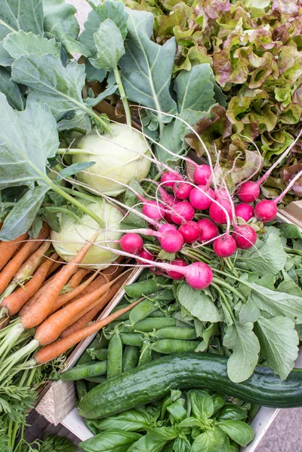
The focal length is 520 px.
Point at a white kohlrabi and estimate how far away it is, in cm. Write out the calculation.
Pixel: (113, 159)
Edge pixels: (77, 178), (145, 142)
Span in the image = sqrt((145 - 77)^2 + (178 - 142)^2) = 77 px
True span ≈ 10.1 cm
Depth = focal length * true span / span in the image = 520 * 10.1 / 77 = 68.2 cm
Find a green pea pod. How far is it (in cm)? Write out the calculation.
Pixel: (149, 324)
Edge pixels: (121, 328), (176, 321)
Span in the image = sqrt((176 - 121)^2 + (328 - 321)^2) = 55 px
True span ≈ 7.2 cm
Depth = focal length * true span / span in the image = 520 * 7.2 / 55 = 68.1 cm
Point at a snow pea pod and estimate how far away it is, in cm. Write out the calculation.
Pixel: (174, 346)
Edge pixels: (152, 346), (198, 344)
Span in the image = sqrt((198 - 152)^2 + (346 - 344)^2) = 46 px
True span ≈ 5.9 cm
Depth = focal length * true span / span in the image = 520 * 5.9 / 46 = 66.7 cm
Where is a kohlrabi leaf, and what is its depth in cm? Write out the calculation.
Pixel: (147, 65)
Edge pixels: (137, 11), (161, 121)
Span in the image = sqrt((161 - 137)^2 + (121 - 11)^2) = 113 px
True span ≈ 15.1 cm
Depth = focal length * true span / span in the image = 520 * 15.1 / 113 = 69.5 cm
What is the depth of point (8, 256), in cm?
71.2
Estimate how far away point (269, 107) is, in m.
0.672
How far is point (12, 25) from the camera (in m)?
0.673
